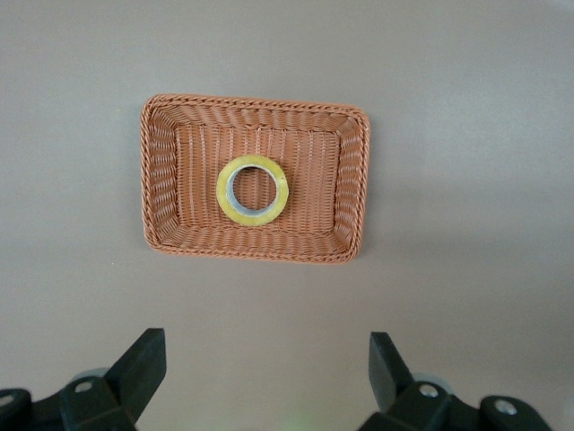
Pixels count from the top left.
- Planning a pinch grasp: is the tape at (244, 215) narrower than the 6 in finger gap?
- Yes
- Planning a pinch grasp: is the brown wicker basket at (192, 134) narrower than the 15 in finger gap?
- Yes
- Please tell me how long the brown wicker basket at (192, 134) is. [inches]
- 13.6 in
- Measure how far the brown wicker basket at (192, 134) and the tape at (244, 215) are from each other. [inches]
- 6.5 in
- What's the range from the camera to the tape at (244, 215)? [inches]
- 22.2 in
